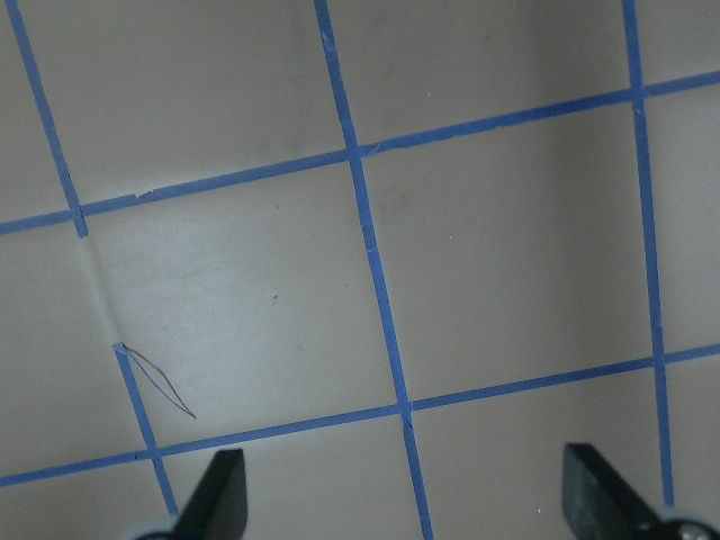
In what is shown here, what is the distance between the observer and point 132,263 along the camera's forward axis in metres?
0.463

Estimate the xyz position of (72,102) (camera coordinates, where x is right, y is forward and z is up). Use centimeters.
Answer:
(-24.0, 43.2, 13.9)

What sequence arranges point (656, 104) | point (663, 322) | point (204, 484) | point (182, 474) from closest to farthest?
point (204, 484), point (656, 104), point (663, 322), point (182, 474)

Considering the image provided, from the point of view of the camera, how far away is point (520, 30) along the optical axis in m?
0.418

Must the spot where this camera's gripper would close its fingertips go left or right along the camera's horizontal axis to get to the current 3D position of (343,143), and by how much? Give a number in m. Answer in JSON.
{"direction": "left", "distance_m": 0.027}

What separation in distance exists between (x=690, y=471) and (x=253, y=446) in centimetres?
42.6

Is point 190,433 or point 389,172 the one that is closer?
point 389,172

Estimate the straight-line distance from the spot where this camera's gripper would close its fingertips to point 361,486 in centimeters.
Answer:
38.7

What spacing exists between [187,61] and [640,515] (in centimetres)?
43.4

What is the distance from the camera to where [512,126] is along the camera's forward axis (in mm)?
435

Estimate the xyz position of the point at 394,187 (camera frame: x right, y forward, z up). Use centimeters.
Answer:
(2.7, 44.7, 7.1)

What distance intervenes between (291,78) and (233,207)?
0.388ft

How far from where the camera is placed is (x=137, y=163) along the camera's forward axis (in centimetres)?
44.3

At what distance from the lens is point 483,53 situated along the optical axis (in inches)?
16.61

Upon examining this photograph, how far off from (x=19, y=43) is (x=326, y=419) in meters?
0.415

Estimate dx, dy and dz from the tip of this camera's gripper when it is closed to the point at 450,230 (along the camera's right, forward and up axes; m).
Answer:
(0.065, 0.295, 0.092)

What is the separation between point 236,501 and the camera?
0.135 metres

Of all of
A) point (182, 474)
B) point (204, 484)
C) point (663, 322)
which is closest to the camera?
point (204, 484)

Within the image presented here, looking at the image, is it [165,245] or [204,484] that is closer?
[204,484]

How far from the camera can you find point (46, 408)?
0.496 m

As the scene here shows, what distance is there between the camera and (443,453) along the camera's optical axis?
50.5cm

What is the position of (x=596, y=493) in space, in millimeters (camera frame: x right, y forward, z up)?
(55, 123, -53)

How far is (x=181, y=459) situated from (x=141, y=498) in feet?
0.206

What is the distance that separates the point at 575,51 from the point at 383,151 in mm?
173

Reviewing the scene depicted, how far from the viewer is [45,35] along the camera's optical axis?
16.54 inches

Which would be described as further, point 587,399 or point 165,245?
point 587,399

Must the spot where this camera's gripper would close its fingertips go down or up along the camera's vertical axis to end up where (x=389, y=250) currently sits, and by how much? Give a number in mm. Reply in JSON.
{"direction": "up", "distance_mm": 75}
